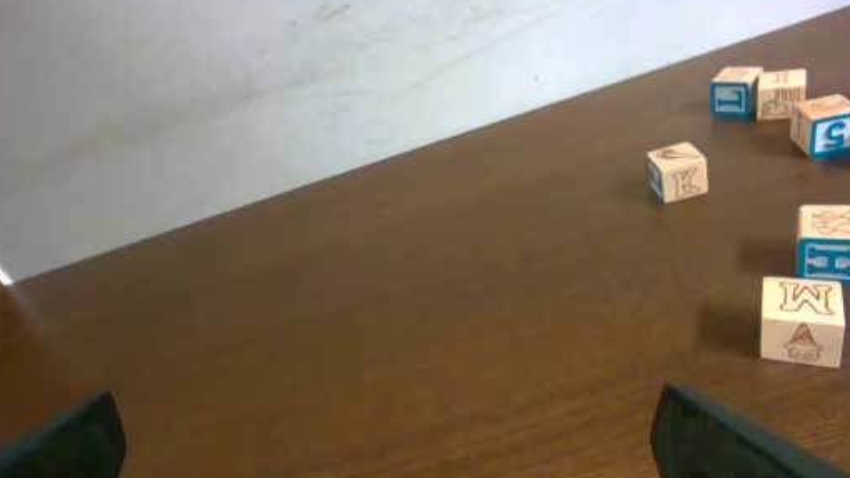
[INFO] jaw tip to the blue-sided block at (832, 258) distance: 29.9 centimeters
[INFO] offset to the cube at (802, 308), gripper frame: 19.1 centimeters to the right / 7.1 centimeters down / 13.6 centimeters forward
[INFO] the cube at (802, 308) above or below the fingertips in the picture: above
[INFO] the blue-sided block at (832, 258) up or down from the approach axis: down
